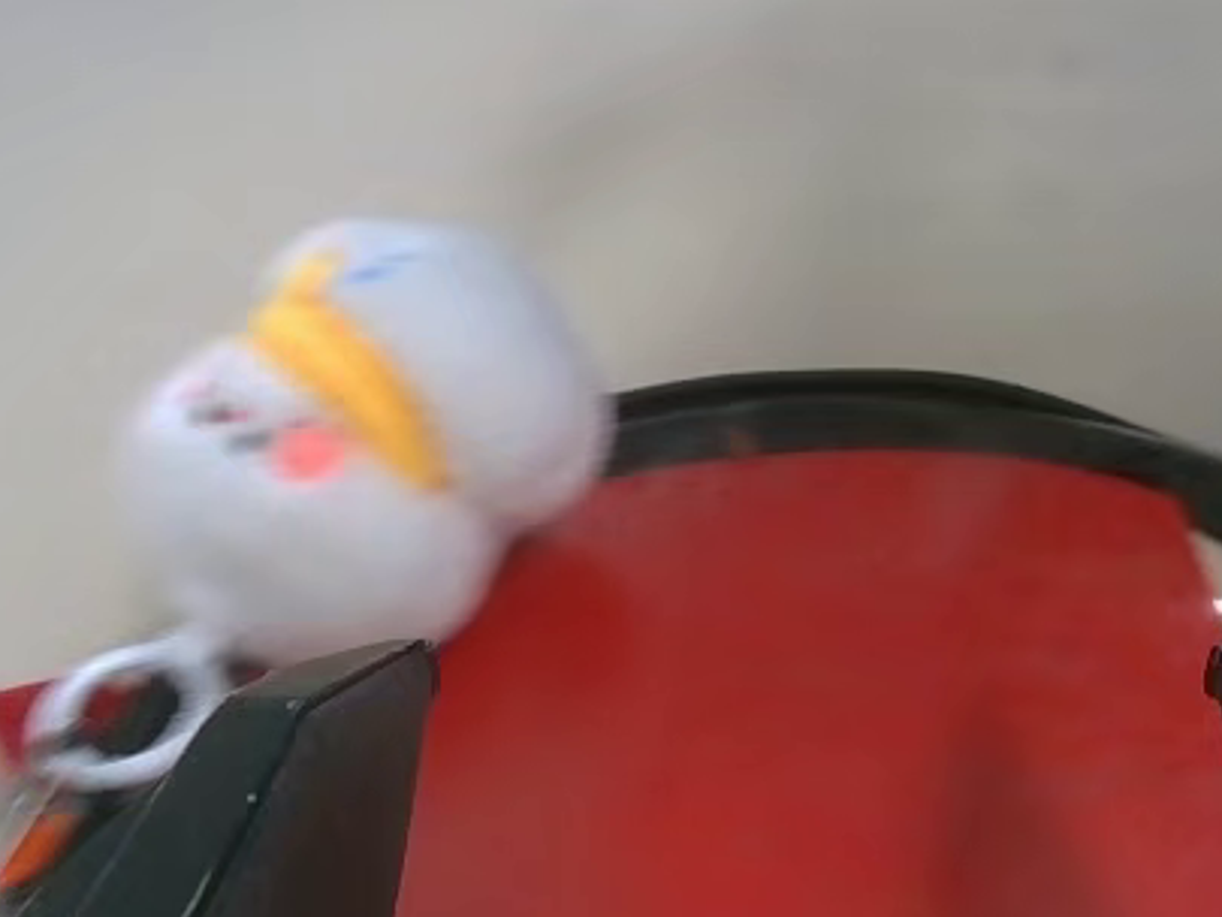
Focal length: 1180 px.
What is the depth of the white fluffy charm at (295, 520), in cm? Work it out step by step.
Real size ≈ 9.5 cm
Edge pixels: (56, 776), (526, 274)
Size in the image = √((526 − 56)² + (776 − 274)²) = 688 px
Distance from the camera = focal length × real size ÷ size in the image = 1180 × 9.5 ÷ 688 = 16.3 cm
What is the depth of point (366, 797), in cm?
8.5
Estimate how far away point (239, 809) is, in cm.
6.7
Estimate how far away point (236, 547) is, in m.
0.158
